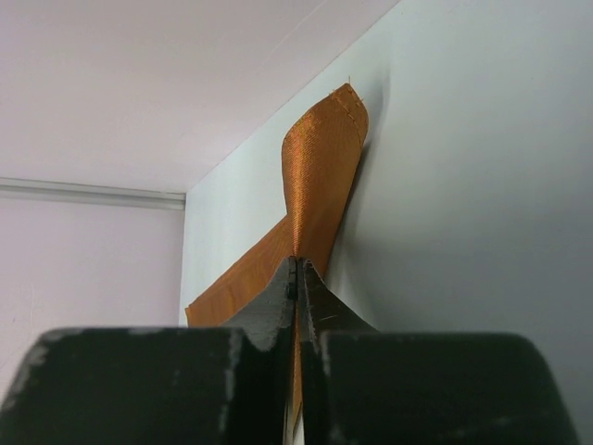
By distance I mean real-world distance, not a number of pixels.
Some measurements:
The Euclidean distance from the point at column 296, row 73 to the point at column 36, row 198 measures 60.9 cm.
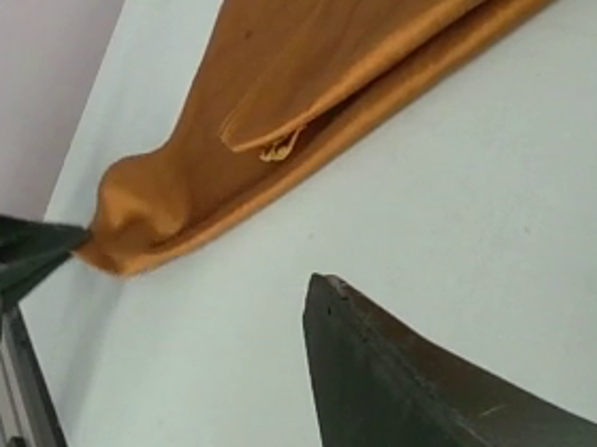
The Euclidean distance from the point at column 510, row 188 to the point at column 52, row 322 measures 48.4 cm.
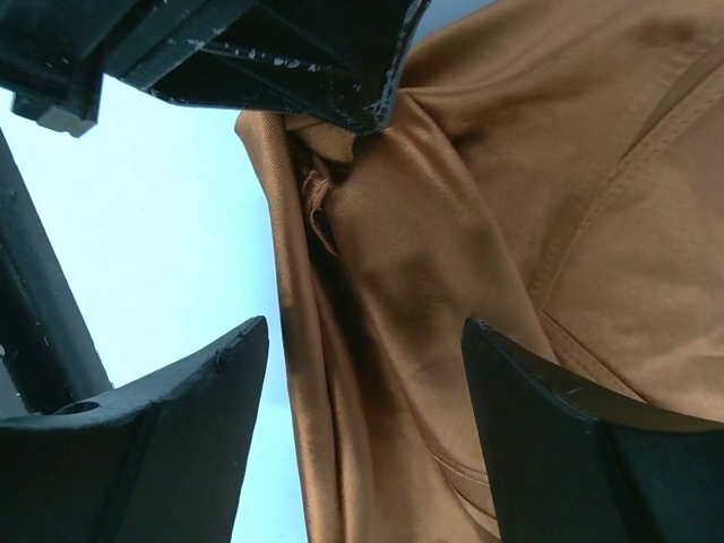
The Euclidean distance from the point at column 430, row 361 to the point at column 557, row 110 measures 10.3 cm.
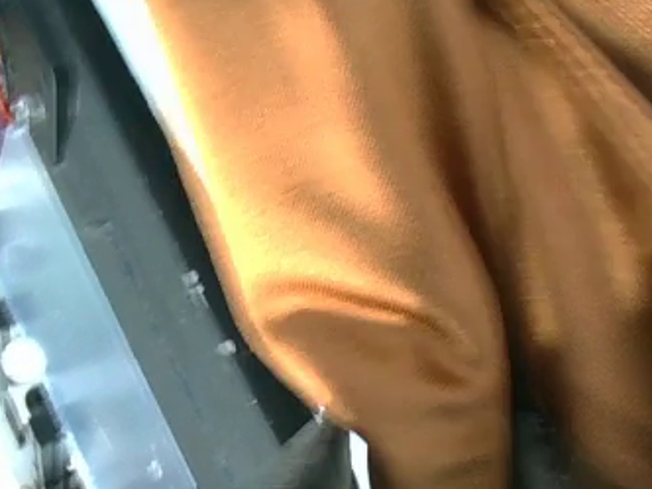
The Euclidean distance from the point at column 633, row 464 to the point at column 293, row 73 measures 8.6 cm.
